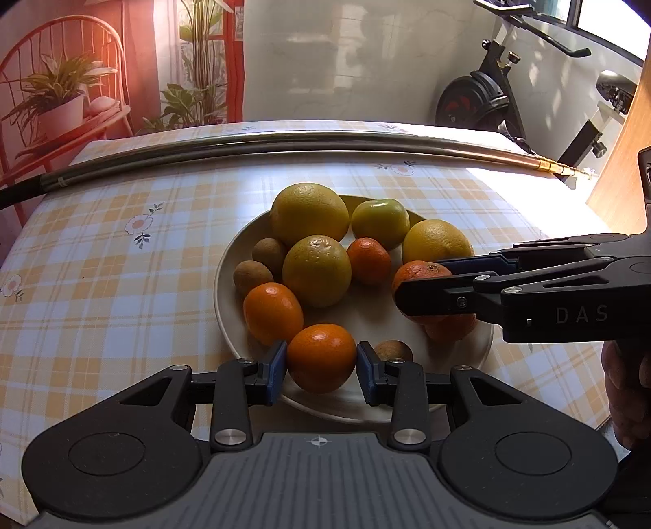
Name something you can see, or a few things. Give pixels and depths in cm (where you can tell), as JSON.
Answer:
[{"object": "long metal pole", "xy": [285, 140], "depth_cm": 35.7}, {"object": "wooden panel", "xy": [623, 162]}, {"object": "green apple", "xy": [381, 221], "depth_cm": 22.5}, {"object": "orange mandarin", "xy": [322, 350], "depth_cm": 13.6}, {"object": "exercise bike", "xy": [488, 93], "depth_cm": 94.8}, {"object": "cream plate", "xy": [222, 285], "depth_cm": 19.2}]

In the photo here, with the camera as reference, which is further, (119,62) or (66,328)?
(119,62)

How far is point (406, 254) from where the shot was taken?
213mm

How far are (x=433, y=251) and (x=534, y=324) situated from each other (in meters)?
0.12

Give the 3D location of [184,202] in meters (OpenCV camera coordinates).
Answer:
(-0.140, -0.075, 0.289)

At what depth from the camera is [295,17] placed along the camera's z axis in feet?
3.13

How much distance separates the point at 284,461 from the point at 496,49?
1.43 meters

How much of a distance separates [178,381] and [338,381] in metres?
0.08

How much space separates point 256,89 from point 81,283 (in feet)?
4.22

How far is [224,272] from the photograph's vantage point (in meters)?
0.20

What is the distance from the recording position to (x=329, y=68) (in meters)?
1.18

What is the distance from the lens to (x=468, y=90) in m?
1.06

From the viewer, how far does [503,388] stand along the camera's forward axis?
0.08 m

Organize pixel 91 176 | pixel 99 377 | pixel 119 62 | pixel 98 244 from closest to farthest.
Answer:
pixel 99 377, pixel 98 244, pixel 91 176, pixel 119 62

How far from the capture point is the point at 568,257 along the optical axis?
0.13 meters

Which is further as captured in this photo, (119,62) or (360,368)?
(119,62)

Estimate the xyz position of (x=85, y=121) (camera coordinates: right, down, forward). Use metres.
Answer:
(-0.630, -0.414, 0.554)

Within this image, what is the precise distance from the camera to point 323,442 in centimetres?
5.7
